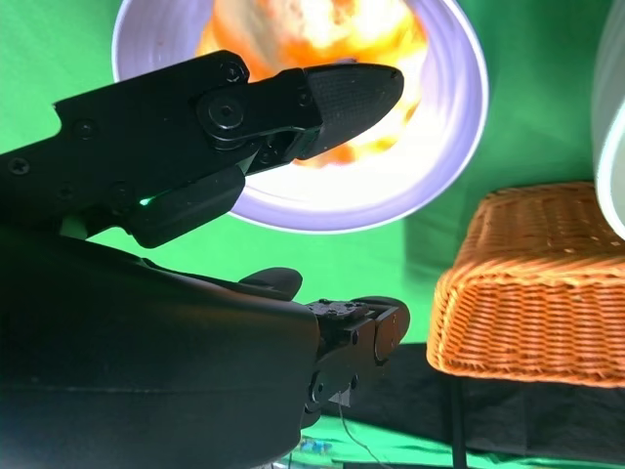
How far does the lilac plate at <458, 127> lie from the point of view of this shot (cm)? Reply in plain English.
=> Along the camera's viewing axis, the lilac plate at <458, 127> is 20.8 centimeters out.
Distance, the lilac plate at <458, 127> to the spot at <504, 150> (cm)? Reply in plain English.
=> From the lilac plate at <458, 127> to the spot at <504, 150> it is 4.8 centimeters.
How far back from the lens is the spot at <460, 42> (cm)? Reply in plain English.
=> The spot at <460, 42> lies at roughly 16.9 centimeters from the camera.
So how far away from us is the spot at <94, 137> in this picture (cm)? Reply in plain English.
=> The spot at <94, 137> is at a depth of 6.7 centimeters.
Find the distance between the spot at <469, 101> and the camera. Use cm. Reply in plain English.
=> From where the picture was taken, the spot at <469, 101> is about 19.2 centimeters away.
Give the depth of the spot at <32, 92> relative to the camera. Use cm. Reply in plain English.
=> The spot at <32, 92> has a depth from the camera of 23.7 centimeters.
